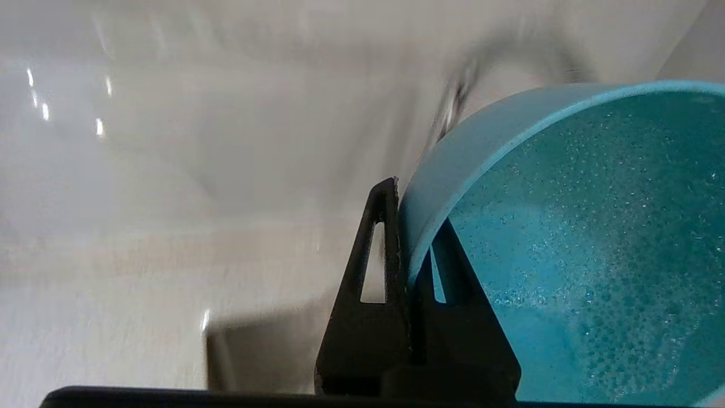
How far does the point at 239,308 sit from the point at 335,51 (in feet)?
1.00

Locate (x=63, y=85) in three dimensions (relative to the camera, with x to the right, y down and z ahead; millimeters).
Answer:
(-269, -111, 328)

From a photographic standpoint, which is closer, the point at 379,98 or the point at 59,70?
the point at 59,70

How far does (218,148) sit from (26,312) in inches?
10.01

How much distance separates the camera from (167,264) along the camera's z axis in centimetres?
43.5

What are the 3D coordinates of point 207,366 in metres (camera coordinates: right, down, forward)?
(-0.160, 0.163, 0.378)

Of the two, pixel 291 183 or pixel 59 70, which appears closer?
pixel 59 70

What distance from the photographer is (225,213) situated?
0.47 m

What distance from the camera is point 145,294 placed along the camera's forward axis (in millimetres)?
408

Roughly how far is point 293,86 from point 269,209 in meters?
0.17

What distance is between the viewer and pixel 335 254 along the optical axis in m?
0.50

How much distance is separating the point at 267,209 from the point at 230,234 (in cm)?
5.8

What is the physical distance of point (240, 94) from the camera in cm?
38.6

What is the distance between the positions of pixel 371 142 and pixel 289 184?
12.1 cm

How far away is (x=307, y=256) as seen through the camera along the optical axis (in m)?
0.49

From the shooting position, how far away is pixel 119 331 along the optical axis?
0.38 meters

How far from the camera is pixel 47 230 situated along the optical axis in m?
0.40

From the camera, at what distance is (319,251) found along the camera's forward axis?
496mm

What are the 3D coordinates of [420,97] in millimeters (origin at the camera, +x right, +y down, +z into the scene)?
(73, -141, 469)
